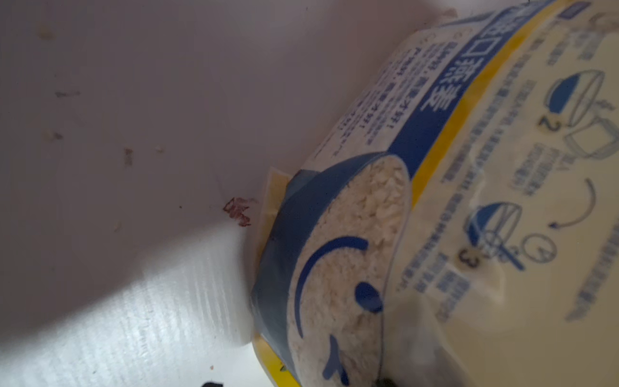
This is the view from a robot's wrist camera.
The distance from the camera to the surface at (x=69, y=126) is 10 centimeters.
The camera is separated from the surface at (x=353, y=208) by 12 centimeters.
The difference in camera distance, the surface at (x=264, y=260) minus the surface at (x=445, y=254), is 7 centimeters.
